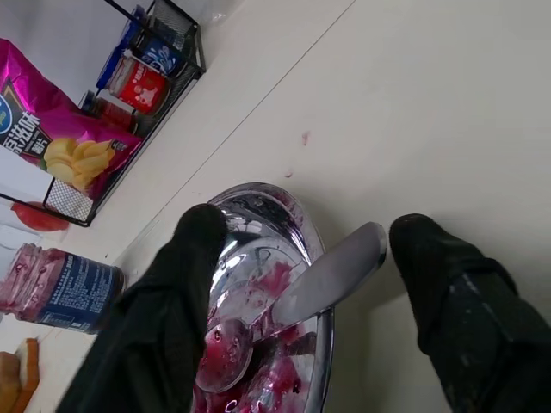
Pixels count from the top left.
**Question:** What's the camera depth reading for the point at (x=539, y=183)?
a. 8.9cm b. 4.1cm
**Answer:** a.

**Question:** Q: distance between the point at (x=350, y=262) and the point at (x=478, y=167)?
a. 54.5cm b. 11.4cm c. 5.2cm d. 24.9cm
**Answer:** c.

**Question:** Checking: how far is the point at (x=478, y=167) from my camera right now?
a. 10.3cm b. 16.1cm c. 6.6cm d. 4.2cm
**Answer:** a.

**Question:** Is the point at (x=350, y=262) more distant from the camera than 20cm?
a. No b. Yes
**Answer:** a.

